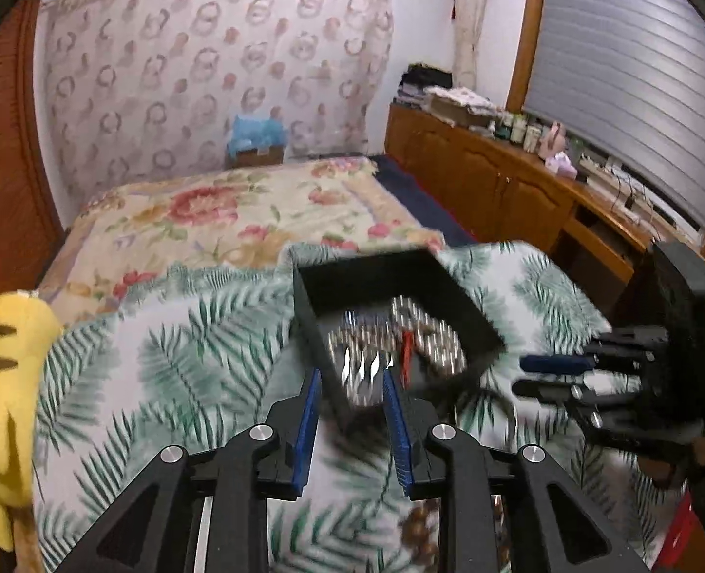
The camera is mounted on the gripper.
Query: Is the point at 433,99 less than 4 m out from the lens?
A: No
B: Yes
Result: B: Yes
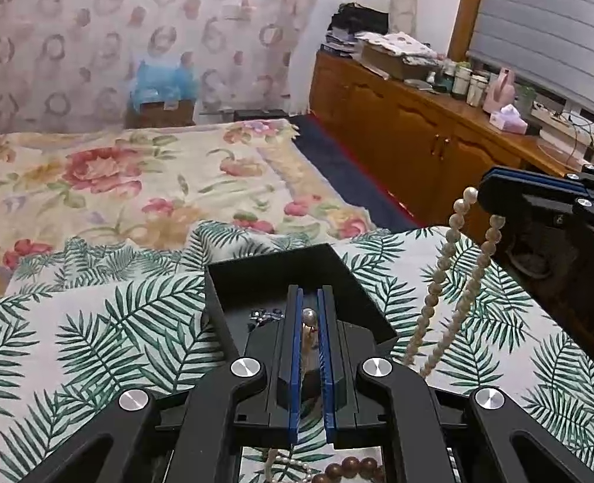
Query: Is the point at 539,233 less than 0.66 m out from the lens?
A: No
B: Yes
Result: A: No
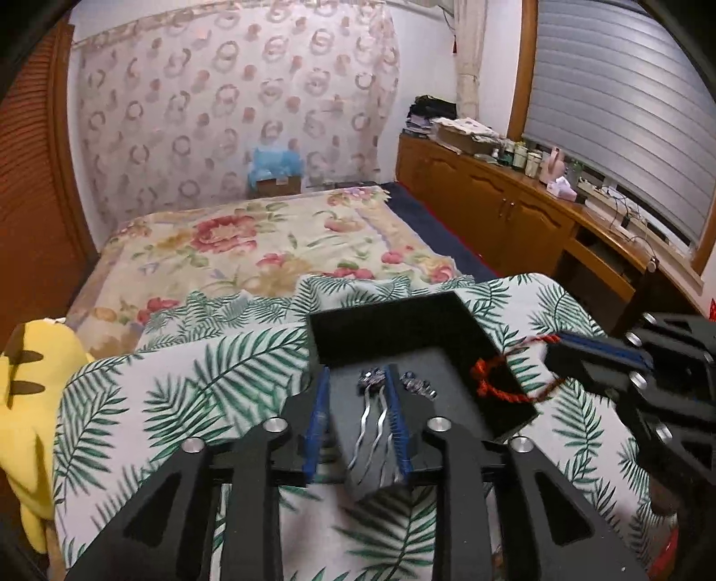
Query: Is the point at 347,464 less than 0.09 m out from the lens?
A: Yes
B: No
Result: B: No
